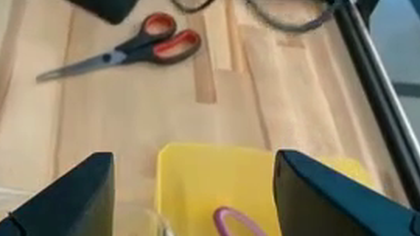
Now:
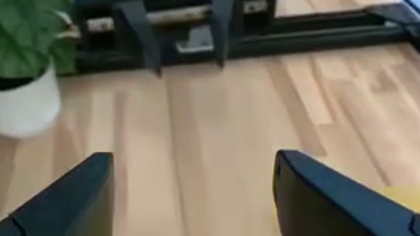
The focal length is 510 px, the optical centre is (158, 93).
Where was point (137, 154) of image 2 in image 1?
[24, 62]
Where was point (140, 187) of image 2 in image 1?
[20, 100]
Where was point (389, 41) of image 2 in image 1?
out of view
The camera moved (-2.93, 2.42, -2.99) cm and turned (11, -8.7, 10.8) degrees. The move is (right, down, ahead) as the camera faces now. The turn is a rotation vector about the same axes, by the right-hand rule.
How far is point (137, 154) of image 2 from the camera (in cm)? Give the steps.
Same point in image 1: (24, 62)
Lens distortion: small
Without the rotation = (24, 62) rotated by (-11, 8.7, -10.8) degrees = (109, 178)
Disparity in x = 109 − 137 = -28 px
Pixels from centre = 109 − 158 = -49 px
Depth = (focal length × move right − pixels from centre × move ahead) ÷ disparity = (510 × (-2.93) − (-49) × (-2.99)) ÷ (-28) = (-1494.3 − 146.51) ÷ (-28) = -1640.81 ÷ (-28) = 58.6 cm
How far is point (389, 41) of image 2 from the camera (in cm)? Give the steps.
Same point in image 1: out of view, so can't triangulate
Estimated depth ≈ 71.8 cm
